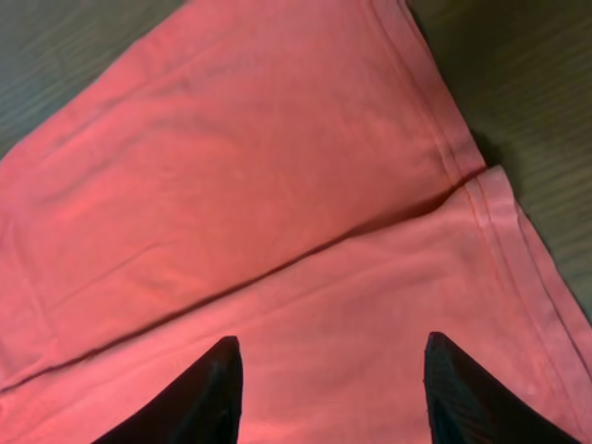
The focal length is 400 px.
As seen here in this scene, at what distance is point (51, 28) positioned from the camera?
311mm

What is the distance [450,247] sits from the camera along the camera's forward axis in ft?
0.679

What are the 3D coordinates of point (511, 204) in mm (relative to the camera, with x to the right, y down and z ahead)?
(109, -9, 193)

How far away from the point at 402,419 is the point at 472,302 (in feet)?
0.266

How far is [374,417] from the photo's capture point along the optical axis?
0.763 ft

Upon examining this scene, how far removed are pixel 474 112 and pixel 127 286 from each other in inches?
10.18

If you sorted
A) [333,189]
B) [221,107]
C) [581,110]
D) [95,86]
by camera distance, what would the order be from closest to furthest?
[581,110], [333,189], [221,107], [95,86]

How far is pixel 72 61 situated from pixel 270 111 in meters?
0.169

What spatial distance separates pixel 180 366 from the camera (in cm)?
28.9

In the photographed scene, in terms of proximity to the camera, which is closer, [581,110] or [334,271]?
[581,110]

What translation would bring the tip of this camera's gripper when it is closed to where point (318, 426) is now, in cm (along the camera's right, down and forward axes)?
(0.6, 9.3, 15.4)

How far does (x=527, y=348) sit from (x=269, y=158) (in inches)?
6.98

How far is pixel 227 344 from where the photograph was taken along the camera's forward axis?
88 mm

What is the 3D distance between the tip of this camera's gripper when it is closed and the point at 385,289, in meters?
0.136

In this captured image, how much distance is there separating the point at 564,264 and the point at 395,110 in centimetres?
11.6

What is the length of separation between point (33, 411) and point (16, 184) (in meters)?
0.191

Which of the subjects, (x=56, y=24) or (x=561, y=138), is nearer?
(x=561, y=138)

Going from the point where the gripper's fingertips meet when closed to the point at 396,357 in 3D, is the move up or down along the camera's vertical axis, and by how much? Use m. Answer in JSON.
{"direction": "down", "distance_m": 0.042}

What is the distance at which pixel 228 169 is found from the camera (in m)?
0.259

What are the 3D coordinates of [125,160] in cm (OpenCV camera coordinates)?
(-12.0, -4.3, 29.3)

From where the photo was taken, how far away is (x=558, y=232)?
186mm

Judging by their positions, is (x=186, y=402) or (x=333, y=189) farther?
(x=333, y=189)

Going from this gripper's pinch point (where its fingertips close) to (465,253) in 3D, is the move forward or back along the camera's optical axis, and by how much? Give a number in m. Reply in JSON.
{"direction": "forward", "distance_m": 0.109}

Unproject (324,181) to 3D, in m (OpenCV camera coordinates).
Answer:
(0.017, -0.023, 0.233)

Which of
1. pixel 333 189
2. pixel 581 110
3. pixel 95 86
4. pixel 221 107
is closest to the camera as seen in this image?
pixel 581 110

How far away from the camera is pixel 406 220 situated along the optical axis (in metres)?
0.215

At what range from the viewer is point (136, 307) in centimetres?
30.0
